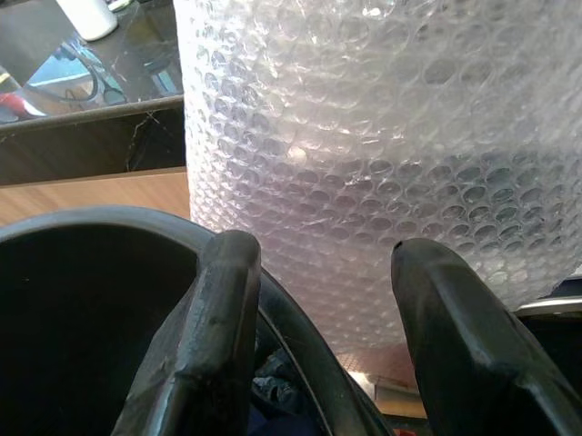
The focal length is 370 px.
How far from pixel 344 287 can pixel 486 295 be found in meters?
0.108

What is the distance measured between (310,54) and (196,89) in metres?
0.062

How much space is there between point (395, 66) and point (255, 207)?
0.280 ft

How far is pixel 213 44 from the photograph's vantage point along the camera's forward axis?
0.124 m

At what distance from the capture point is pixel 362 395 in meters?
0.090

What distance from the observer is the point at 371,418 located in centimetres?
8.5

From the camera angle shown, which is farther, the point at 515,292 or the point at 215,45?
the point at 515,292

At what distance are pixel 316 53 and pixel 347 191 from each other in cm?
5.0

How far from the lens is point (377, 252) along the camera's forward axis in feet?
0.503

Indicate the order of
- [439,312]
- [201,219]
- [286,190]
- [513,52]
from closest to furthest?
[439,312], [513,52], [286,190], [201,219]

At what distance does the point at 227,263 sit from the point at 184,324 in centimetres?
1.8

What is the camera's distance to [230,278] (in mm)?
73

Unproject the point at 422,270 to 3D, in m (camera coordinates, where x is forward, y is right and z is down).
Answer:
(0.080, 0.028, 0.012)

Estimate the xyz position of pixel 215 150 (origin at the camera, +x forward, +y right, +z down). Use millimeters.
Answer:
(160, -34, -29)

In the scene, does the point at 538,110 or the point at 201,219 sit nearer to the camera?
the point at 538,110

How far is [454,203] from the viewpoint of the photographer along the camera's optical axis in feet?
0.442

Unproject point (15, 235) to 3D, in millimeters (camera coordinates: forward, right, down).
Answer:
(164, -125, 8)

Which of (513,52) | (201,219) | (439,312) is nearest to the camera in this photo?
(439,312)

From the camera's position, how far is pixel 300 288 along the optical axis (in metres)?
0.182

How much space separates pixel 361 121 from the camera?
11.6 centimetres

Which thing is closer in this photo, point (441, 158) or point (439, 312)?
point (439, 312)

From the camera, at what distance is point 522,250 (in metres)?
0.154

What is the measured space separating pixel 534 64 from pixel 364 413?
0.102 metres
